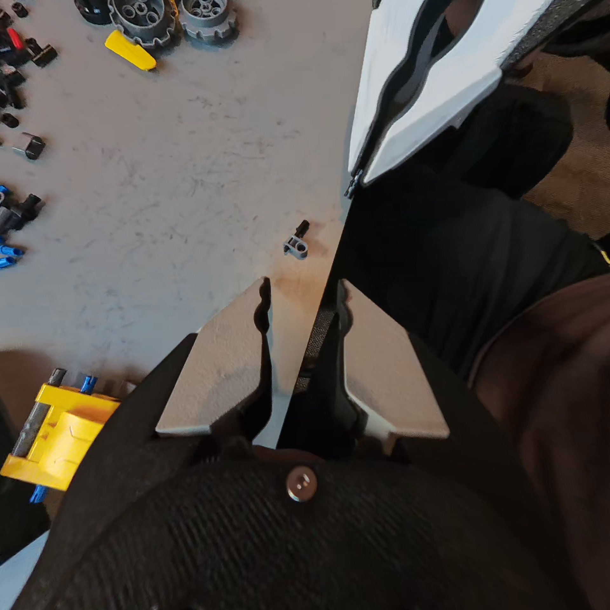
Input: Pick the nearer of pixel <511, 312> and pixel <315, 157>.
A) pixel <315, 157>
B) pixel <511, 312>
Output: A
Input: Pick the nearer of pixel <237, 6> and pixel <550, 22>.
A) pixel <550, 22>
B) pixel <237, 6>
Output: A
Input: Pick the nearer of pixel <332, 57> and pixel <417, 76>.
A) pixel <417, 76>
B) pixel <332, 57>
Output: A
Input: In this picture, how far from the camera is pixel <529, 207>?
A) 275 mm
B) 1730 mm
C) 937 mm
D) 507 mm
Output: A
